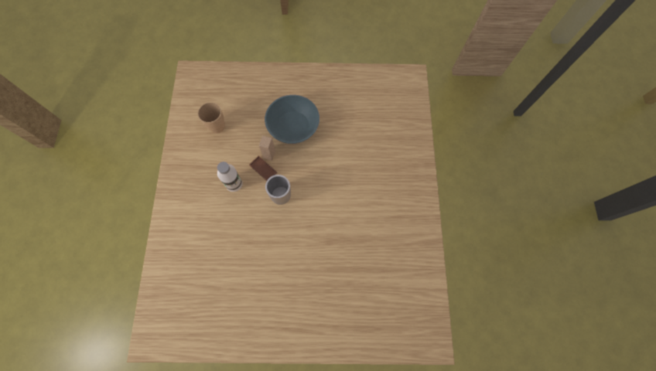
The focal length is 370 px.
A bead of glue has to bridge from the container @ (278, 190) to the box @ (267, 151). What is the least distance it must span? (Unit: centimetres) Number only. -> 7.8
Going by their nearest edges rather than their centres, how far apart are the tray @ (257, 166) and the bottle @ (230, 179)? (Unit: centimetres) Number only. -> 4.4
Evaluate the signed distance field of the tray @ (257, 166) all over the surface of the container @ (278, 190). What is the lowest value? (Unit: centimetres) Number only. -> 2.6
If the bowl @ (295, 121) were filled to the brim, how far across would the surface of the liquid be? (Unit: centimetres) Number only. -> 15.2
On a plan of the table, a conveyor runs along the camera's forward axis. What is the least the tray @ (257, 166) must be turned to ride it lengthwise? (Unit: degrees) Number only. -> 50
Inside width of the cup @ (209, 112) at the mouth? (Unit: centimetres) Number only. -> 6.2
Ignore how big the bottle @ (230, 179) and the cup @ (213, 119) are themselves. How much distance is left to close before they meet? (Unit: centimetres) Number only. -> 13.5
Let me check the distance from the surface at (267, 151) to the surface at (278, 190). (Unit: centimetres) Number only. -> 11.7
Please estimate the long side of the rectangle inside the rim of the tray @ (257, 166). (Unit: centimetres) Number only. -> 7.1
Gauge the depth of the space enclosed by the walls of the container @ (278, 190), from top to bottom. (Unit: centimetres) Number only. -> 7.7
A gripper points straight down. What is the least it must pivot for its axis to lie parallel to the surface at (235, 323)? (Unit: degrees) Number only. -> 90
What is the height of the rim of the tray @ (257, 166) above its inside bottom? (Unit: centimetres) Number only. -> 0.8
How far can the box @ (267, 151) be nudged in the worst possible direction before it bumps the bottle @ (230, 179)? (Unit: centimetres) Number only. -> 8.8
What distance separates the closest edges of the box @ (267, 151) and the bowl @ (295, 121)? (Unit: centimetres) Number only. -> 1.7
